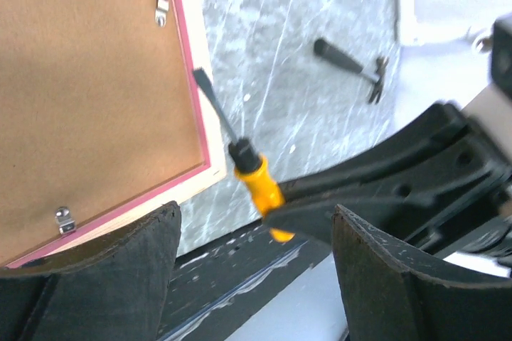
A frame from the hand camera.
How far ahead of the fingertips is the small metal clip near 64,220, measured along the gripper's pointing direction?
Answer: 0.006 meters
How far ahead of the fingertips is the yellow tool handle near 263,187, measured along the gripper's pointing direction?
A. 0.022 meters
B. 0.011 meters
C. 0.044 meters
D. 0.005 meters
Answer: A
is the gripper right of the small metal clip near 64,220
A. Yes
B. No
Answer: A
